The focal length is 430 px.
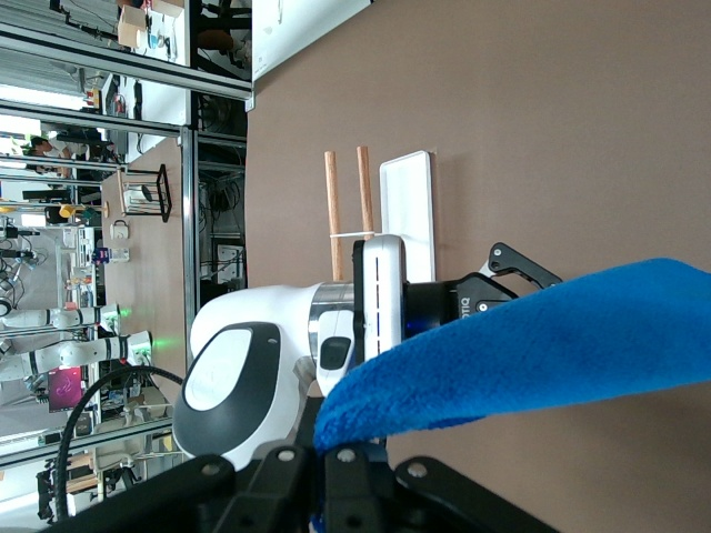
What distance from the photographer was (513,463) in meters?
0.548

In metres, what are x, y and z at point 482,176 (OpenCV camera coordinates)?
(0.166, -0.124, 0.575)

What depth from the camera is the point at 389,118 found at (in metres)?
0.718

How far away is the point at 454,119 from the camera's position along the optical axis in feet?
1.995

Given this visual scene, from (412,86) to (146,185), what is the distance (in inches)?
62.10

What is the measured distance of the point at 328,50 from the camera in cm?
85.8

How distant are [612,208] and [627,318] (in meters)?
0.363

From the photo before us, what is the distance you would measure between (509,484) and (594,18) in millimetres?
561

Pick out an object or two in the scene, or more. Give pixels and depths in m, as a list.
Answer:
- towel (532,345): 0.133 m
- rack (366,191): 0.618 m

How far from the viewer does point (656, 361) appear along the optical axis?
0.432 ft

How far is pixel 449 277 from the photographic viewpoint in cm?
62.6

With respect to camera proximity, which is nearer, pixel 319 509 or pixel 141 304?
pixel 319 509

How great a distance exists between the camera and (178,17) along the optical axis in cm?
170.0

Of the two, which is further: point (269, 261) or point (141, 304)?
point (141, 304)

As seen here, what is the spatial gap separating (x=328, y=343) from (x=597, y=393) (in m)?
0.192

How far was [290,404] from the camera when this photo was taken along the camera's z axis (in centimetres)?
28.4

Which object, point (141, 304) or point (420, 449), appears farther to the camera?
point (141, 304)

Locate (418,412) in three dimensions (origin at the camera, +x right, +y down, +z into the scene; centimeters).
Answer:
(1.7, 4.2, 12.5)
